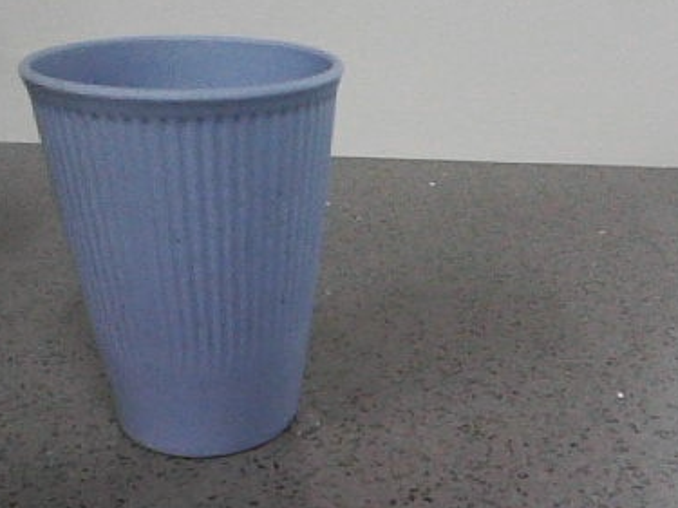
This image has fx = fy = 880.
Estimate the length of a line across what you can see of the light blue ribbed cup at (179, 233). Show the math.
Actual size: about 12.8 cm
Edge pixels: (179, 37), (179, 456)
Size in pixels = 456 - 37 = 419 px
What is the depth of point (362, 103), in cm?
53.6
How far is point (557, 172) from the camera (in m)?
0.526
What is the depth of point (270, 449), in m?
0.268
